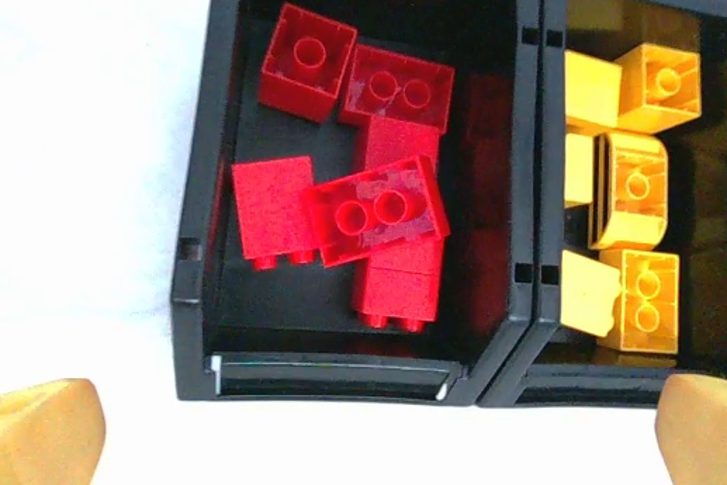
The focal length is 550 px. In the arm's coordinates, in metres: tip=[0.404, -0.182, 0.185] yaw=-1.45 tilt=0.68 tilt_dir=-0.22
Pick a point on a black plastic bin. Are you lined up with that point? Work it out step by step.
Black plastic bin: pixel (277, 332)
Where the gripper would land if lowered vertically: (293, 348)
Error right in the image: about -0.003 m
Error up in the image: about 0.004 m
Image right, in the arm's axes = (cos(yaw), sin(yaw)) = (cos(-1.45), sin(-1.45)) = (0.121, -0.993)
Image up, in the arm's axes = (-sin(yaw), cos(yaw)) = (0.993, 0.121)
Move = error right * image right + error up * image up = -0.003 * (0.121, -0.993) + 0.004 * (0.993, 0.121) = (0.004, 0.003) m
Target = tip + move = (0.404, -0.182) + (0.004, 0.003) = (0.408, -0.179) m
Distance to move = sqrt(0.004^2 + 0.003^2) = 0.005 m
Lined up (within 0.02 m)? 0.005 < 0.02, so yes
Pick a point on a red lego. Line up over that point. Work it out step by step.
Red lego: pixel (308, 54)
Where the gripper would land if lowered vertically: (293, 348)
Error right in the image: about 0.004 m
Error up in the image: about 0.118 m
Image right, in the arm's axes = (cos(yaw), sin(yaw)) = (cos(-1.45), sin(-1.45)) = (0.121, -0.993)
Image up, in the arm's axes = (-sin(yaw), cos(yaw)) = (0.993, 0.121)
Move = error right * image right + error up * image up = 0.004 * (0.121, -0.993) + 0.118 * (0.993, 0.121) = (0.118, 0.010) m
Target = tip + move = (0.404, -0.182) + (0.118, 0.010) = (0.522, -0.172) m
Distance to move = sqrt(0.118^2 + 0.010^2) = 0.118 m
Lined up before moving (within 0.02 m)? 0.118 >= 0.02, so no
